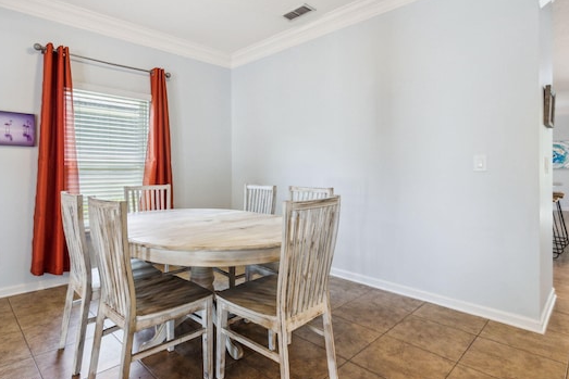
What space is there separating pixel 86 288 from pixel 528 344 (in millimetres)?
2609

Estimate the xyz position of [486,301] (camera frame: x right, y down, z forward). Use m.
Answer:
(1.44, 0.80, 2.44)

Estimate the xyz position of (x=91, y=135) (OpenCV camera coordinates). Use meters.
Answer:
(-1.92, -0.54, 3.06)

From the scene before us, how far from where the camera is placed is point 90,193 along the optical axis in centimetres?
308

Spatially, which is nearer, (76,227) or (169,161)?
(76,227)

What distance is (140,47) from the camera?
332 centimetres

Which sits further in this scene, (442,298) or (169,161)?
(169,161)

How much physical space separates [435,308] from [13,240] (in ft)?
11.5

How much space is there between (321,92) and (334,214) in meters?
2.01

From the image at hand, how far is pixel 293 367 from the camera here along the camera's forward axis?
181cm

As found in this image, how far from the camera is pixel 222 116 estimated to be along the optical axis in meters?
4.18

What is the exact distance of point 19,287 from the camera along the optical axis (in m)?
2.68

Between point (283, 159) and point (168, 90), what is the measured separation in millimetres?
1553

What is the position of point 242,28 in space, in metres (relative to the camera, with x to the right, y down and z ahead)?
(-0.46, -1.72, 3.33)

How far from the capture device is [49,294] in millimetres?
2694

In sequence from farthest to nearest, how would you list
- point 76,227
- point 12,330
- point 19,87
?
point 19,87
point 12,330
point 76,227

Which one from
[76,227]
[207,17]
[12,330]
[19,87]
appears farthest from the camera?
[207,17]

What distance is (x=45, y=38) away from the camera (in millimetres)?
2685

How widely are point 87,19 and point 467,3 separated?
10.7ft

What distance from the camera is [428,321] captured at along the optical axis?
238cm

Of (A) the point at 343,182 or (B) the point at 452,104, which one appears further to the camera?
(A) the point at 343,182

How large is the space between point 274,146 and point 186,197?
1234mm

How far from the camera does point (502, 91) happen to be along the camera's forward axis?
229 centimetres
